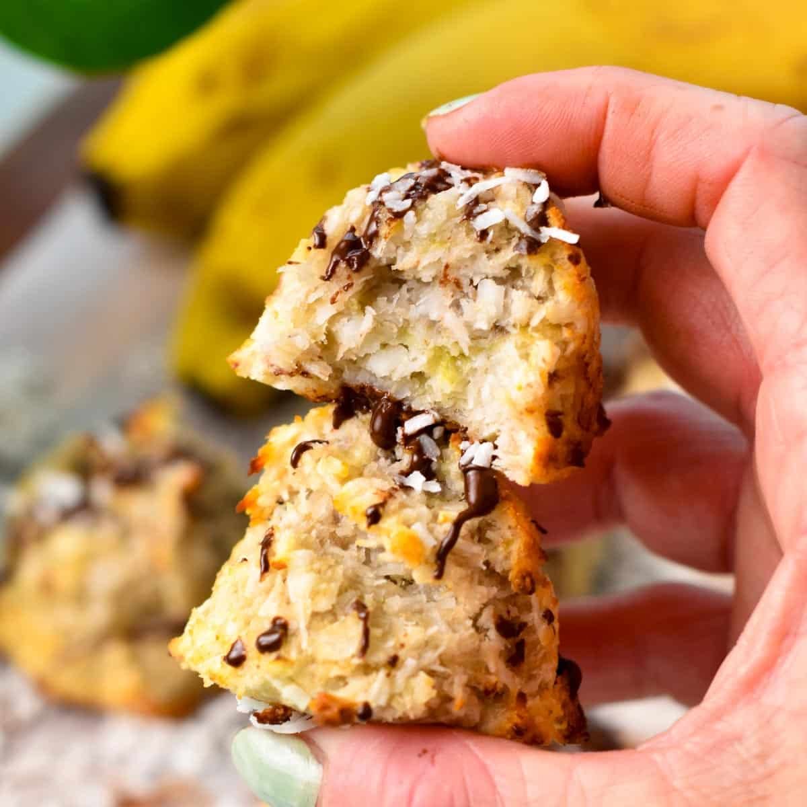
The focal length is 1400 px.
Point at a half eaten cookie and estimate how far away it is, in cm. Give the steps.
Position in the image: (447, 312)
Edges: (289, 261), (598, 364)
Size in the image = √((598 - 289)² + (364 - 261)²) = 326 px
True size ≈ 4.2 cm
Distance = focal length · true size / size in the image = 1400 · 4.2 / 326 = 18.0 cm
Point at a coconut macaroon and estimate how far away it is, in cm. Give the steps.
Position in the image: (387, 586)
Edges: (241, 505), (577, 673)
Size in the image = √((577 - 241)² + (673 - 505)²) = 376 px
True size ≈ 4.7 cm
Distance = focal length · true size / size in the image = 1400 · 4.7 / 376 = 17.5 cm
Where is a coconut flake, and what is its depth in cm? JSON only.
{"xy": [288, 725], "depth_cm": 17.3}
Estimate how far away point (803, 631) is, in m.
0.156
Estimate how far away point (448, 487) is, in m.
0.179
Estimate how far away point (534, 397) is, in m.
0.172
